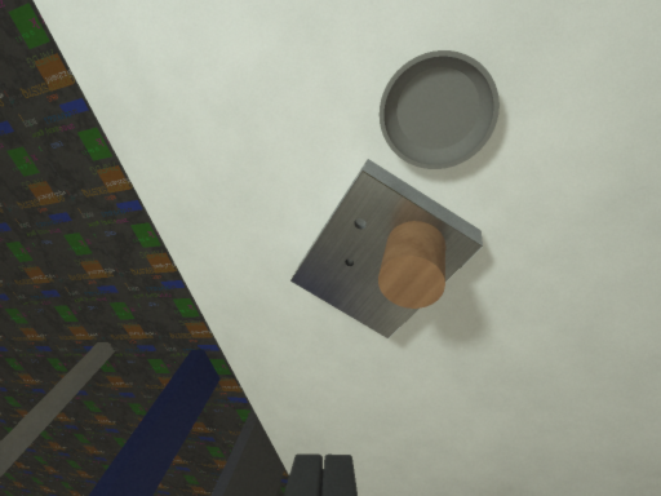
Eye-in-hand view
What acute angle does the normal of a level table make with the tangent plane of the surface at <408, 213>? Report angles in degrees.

90 deg

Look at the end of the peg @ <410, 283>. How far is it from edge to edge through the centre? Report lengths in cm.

3 cm

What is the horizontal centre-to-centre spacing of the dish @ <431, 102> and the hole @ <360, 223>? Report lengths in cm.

7 cm

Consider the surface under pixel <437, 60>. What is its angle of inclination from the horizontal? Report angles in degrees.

50 deg

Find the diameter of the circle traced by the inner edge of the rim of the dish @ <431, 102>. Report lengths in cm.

5 cm

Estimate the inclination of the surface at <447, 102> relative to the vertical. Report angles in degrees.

90 deg

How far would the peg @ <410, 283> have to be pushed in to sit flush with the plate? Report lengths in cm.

4 cm

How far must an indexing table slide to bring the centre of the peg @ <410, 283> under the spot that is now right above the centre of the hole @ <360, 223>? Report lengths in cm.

4 cm

